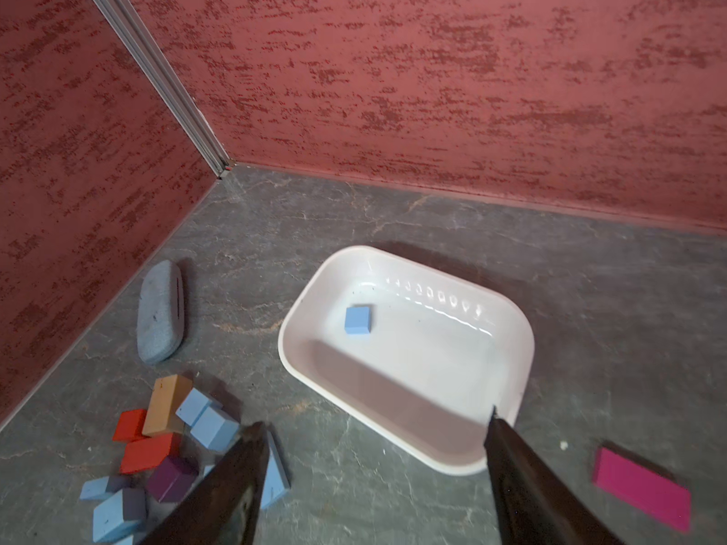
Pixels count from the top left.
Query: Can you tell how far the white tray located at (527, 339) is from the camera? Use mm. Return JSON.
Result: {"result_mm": 283}
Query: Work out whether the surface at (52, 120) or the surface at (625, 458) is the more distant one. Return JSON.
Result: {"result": "surface at (52, 120)"}
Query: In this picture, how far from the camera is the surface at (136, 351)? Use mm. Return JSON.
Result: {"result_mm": 457}
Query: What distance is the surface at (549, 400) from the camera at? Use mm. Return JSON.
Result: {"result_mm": 305}
